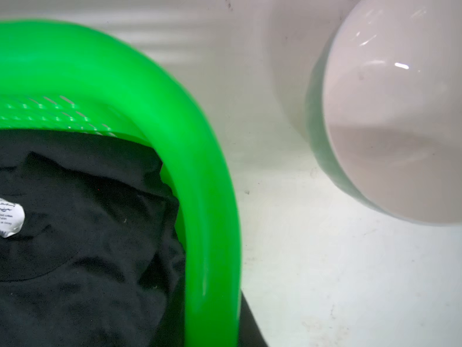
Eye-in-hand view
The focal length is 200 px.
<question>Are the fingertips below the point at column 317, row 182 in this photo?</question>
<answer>Yes.</answer>
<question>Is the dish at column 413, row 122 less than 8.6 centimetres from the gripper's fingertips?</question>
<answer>no</answer>
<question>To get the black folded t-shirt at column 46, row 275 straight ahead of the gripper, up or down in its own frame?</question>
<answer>Go down.</answer>
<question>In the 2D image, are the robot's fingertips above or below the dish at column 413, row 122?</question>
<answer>In the 2D image, the robot's fingertips are below the dish at column 413, row 122.</answer>
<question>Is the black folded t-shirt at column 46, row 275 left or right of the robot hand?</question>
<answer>For the black folded t-shirt at column 46, row 275, it's left.</answer>
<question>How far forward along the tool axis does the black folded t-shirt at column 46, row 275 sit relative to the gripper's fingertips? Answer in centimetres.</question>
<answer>Roughly 3.0 centimetres.</answer>
